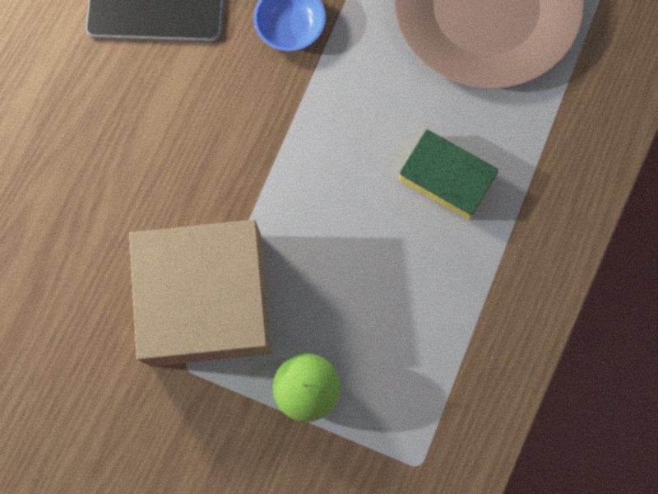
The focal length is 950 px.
At what distance from the camera does the bowl at (289, 22) appear? -> 103.7 cm or so.
distance from the box at (199, 293) to the sponge at (447, 174)? -> The distance is about 28.2 cm.
Quick one: depth of the sponge at (447, 174)? -> Roughly 97.3 cm from the viewpoint.
what depth is the box at (199, 293) at -> Maybe 90.6 cm.
Report the depth value at the point at (563, 33). -> The point at (563, 33) sits about 101.6 cm away.
closest to cam between the point at (175, 335) and the point at (419, 0)? -> The point at (175, 335), by the look of it.
Tell me if the point at (566, 30) is beyond 75 cm from the camera. True or false? -> True.
